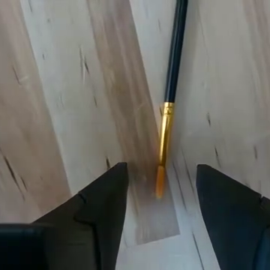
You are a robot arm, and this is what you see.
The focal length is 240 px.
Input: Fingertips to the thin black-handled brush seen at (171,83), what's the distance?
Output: 4 cm
